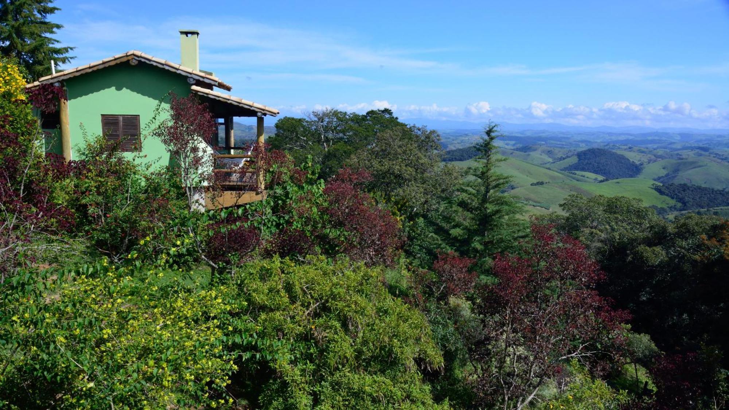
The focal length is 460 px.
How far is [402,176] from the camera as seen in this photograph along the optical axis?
29.0 m

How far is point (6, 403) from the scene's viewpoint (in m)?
5.38

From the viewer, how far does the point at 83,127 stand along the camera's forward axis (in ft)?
47.8

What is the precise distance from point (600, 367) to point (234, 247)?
917cm

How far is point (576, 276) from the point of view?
36.2 ft

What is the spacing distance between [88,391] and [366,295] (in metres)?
4.69

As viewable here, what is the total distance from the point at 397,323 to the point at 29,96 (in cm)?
1348

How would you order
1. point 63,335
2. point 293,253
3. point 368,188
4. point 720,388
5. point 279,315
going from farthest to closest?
1. point 368,188
2. point 720,388
3. point 293,253
4. point 279,315
5. point 63,335

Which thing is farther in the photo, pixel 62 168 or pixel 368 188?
pixel 368 188

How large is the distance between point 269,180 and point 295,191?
695mm

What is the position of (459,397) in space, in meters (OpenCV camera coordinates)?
(2.11, 4.24, 10.08)

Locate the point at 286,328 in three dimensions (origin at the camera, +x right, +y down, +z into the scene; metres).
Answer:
(-1.29, 2.04, 7.54)

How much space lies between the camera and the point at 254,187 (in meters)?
11.7

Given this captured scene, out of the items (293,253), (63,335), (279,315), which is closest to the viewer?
(63,335)

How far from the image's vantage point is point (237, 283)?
8562 mm

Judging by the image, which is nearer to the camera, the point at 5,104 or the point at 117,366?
the point at 117,366

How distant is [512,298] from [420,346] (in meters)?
2.96

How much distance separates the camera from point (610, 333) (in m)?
12.1

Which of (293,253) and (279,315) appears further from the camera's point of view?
(293,253)

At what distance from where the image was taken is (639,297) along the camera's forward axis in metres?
27.7

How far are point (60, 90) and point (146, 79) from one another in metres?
2.49

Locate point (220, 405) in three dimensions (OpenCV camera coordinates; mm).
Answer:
(-2429, 3386, 7703)

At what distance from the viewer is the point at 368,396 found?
22.9 feet
